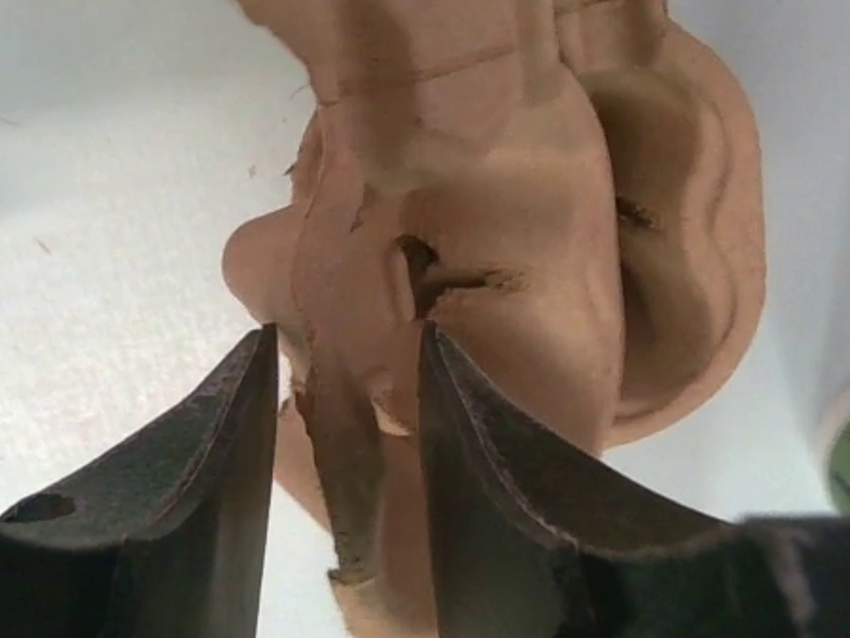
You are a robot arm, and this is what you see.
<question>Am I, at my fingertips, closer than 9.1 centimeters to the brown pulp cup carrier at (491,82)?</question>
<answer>yes</answer>
